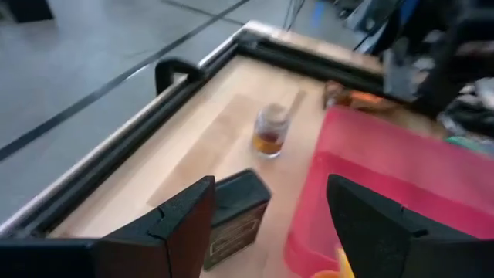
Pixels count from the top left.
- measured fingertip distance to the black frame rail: 0.224 meters.
